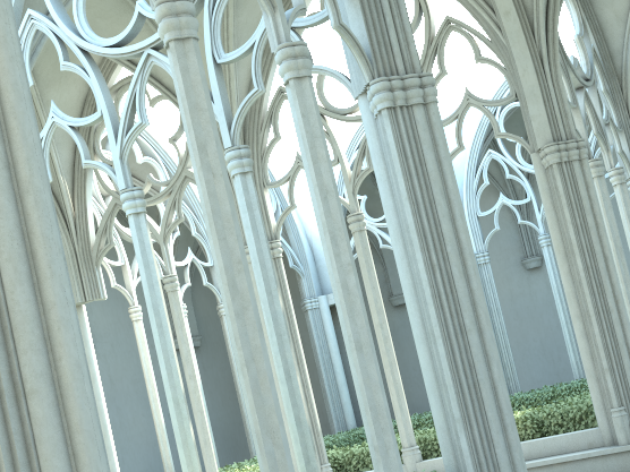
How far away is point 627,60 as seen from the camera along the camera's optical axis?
16.2 m

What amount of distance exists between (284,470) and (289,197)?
361 inches

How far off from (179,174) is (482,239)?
8.63 meters

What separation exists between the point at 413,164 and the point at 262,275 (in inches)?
71.0

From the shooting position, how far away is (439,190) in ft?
26.6

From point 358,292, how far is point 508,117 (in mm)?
16907

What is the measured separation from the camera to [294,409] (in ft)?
28.9

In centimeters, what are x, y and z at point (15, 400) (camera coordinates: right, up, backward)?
(-117, -64, -394)

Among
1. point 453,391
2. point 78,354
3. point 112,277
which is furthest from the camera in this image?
point 112,277

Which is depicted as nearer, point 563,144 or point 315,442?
point 563,144

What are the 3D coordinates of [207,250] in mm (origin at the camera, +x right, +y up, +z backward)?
(-2143, -305, -20291)

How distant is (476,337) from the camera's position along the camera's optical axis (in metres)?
7.91

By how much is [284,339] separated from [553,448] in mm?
4940

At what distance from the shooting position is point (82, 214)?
16328 mm

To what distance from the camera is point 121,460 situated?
73.7 feet

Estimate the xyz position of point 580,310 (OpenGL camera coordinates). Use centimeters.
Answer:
(324, -91, -1209)

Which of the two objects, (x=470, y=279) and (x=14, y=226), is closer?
(x=14, y=226)

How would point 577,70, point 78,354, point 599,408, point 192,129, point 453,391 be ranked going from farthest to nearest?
1. point 577,70
2. point 599,408
3. point 453,391
4. point 192,129
5. point 78,354

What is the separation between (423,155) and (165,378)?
3.33 metres

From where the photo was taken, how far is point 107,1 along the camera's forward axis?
45.6 ft

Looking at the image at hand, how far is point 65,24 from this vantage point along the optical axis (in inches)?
401

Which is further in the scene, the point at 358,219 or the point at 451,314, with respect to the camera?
the point at 358,219

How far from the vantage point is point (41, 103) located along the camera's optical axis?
50.7 ft
